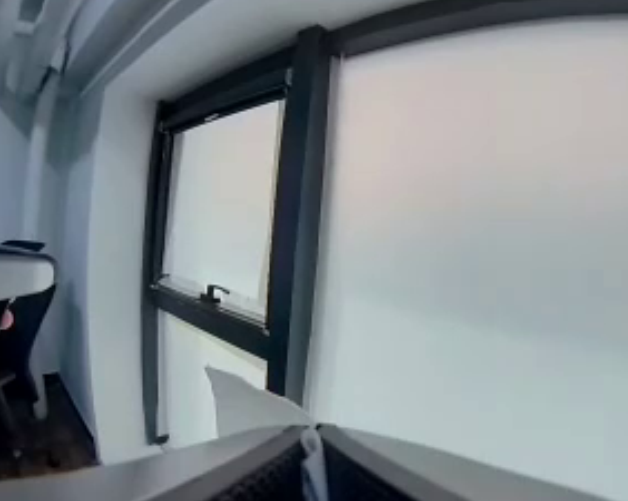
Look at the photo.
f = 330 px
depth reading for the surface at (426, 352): 700 mm.
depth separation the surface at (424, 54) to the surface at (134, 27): 377 mm.
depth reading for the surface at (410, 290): 732 mm.
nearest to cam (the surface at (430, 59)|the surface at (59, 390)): The surface at (430, 59).
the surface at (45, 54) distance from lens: 1193 mm.
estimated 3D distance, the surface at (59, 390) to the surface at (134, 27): 2172 mm.
